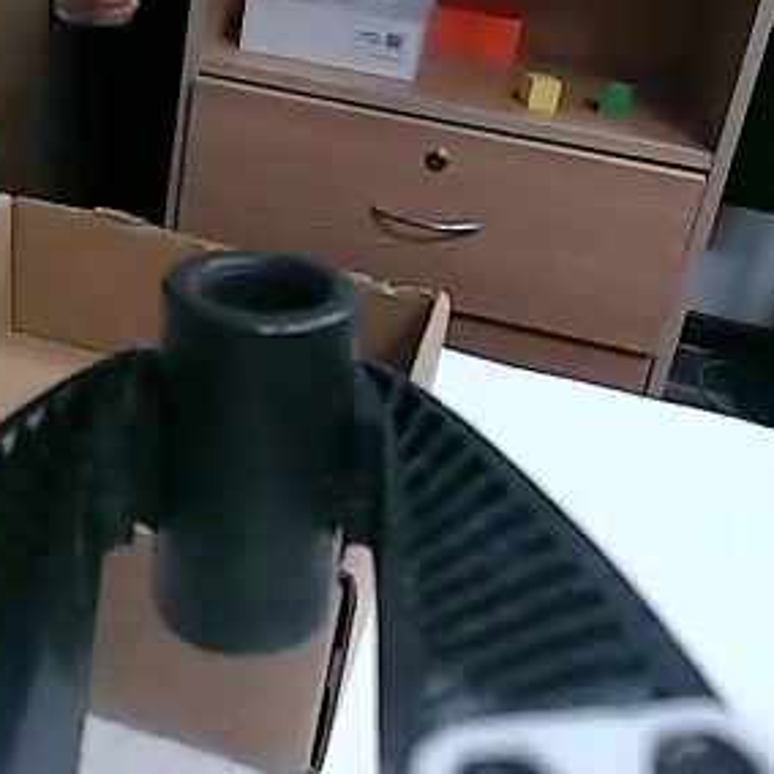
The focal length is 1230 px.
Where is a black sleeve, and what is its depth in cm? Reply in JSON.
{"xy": [254, 494], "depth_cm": 12.4}
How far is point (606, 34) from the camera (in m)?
1.38
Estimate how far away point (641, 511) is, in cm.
37.0
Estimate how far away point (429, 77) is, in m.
1.26
